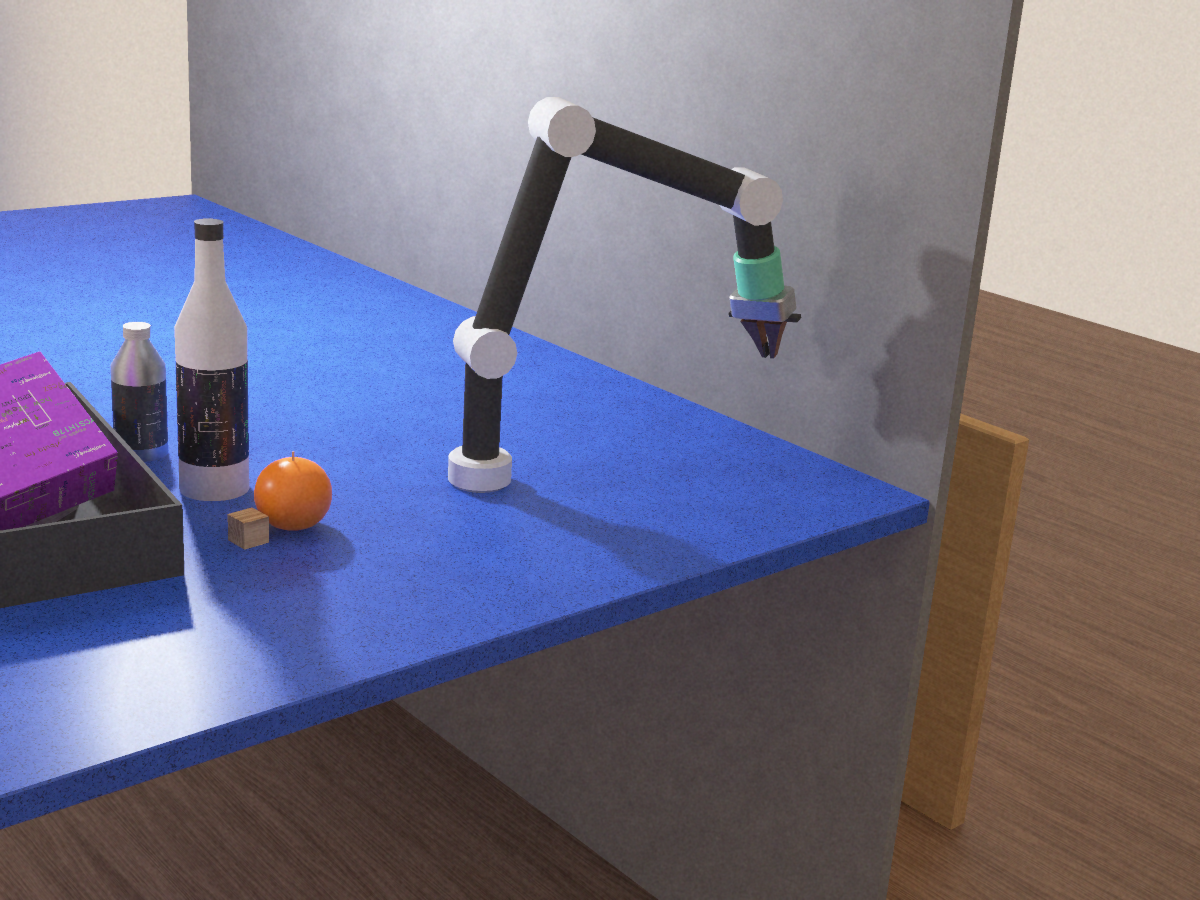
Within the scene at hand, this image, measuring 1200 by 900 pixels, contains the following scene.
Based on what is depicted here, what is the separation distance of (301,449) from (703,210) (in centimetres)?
60.9

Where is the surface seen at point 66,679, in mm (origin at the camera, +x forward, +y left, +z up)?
(1358, 455, -196)

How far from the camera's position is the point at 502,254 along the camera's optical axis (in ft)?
5.722

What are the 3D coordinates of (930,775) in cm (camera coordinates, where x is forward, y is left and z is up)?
(265.9, -55.2, -54.4)

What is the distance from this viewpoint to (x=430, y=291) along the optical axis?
2.597 meters

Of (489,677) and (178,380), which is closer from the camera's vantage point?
(178,380)

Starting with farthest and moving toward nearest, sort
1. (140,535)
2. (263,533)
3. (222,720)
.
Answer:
(263,533) → (140,535) → (222,720)

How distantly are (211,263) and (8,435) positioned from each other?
272 mm

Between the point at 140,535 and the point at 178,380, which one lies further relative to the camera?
the point at 178,380

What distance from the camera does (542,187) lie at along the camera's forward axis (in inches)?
67.75

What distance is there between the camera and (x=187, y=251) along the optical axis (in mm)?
2745

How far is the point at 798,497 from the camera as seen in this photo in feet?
6.102

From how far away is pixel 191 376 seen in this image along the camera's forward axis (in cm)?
168.9

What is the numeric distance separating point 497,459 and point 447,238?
0.808 m

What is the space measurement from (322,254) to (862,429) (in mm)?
1212

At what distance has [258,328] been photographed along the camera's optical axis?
234.9 centimetres

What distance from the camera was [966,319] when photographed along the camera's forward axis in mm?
1795
